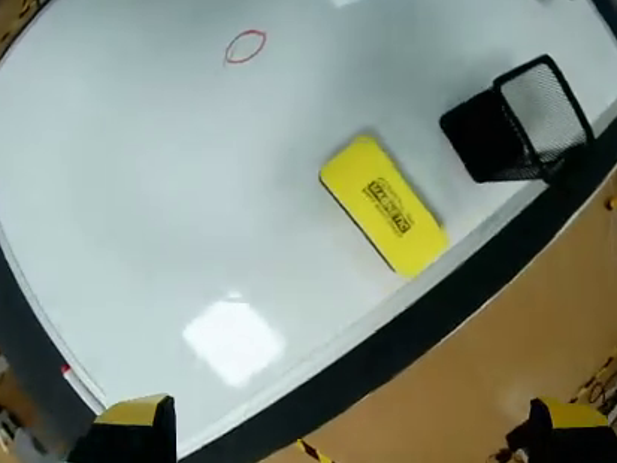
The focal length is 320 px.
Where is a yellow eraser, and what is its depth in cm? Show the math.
Pixel: (363, 178)
Edges: (341, 151), (431, 261)
Size in the image = sqrt((431 - 341)^2 + (261 - 151)^2) = 142 px
Physical size ≈ 11.0 cm
Distance from the camera = focal length * physical size / size in the image = 320 * 11.0 / 142 = 24.8 cm
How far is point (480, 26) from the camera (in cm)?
24.2
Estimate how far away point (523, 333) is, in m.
1.262
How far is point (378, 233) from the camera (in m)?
0.237
